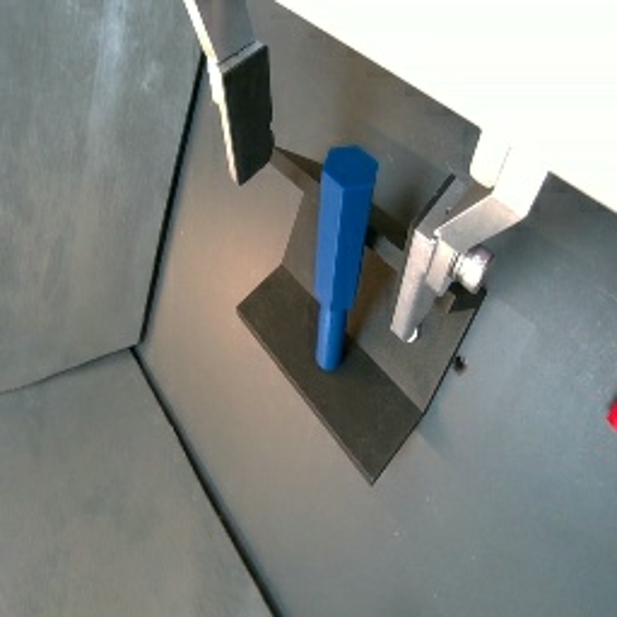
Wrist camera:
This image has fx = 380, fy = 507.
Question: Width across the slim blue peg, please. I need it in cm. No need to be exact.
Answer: ~2 centimetres

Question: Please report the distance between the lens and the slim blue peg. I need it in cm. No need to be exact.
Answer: ~14 centimetres

